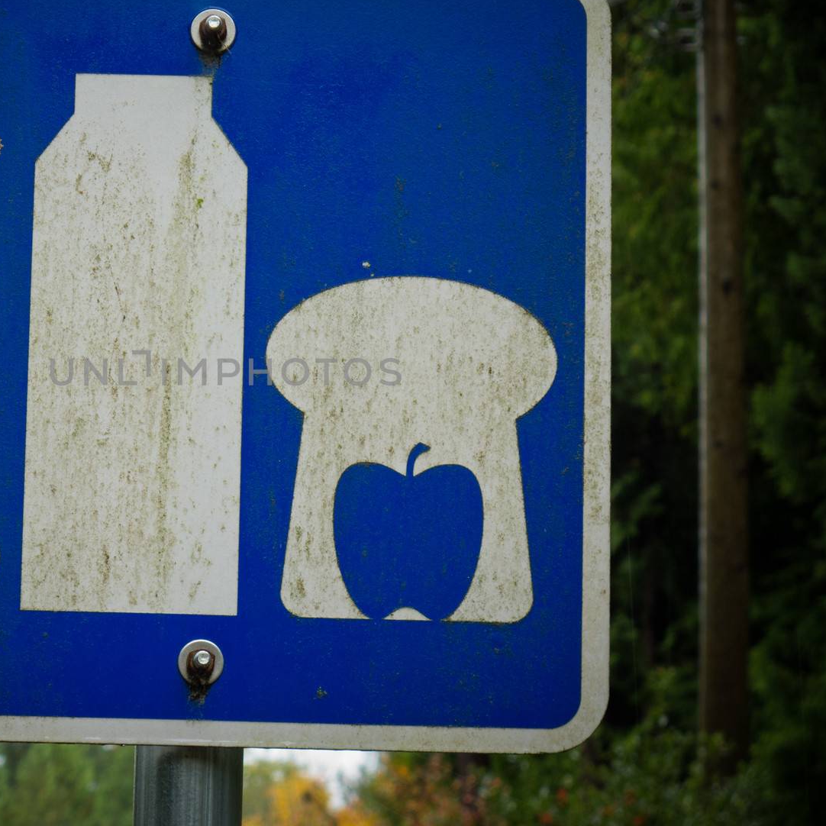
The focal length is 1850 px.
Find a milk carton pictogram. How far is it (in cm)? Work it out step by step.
Pixel: (134, 339)
Opposite edges: (127, 610), (141, 79)
Size in the image = sqrt((141 - 127)^2 + (610 - 79)^2) = 531 px
Real size: about 30.5 cm
Depth = focal length * real size / size in the image = 1850 * 30.5 / 531 = 106.3 cm
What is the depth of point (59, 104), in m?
1.09
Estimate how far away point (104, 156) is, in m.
1.08
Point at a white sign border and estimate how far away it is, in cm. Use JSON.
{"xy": [211, 728], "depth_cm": 104.5}
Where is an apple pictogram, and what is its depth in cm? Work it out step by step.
Pixel: (408, 536)
Opposite edges: (404, 606), (415, 445)
Size in the image = sqrt((415 - 404)^2 + (606 - 445)^2) = 161 px
Real size: about 9.2 cm
Depth = focal length * real size / size in the image = 1850 * 9.2 / 161 = 105.7 cm
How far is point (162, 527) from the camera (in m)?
1.05
